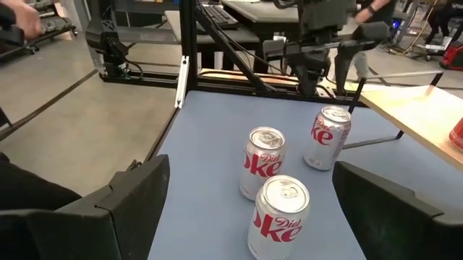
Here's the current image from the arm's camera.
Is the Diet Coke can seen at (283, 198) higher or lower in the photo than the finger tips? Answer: lower
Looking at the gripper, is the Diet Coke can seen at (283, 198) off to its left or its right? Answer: right
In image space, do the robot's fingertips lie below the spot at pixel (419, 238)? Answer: no
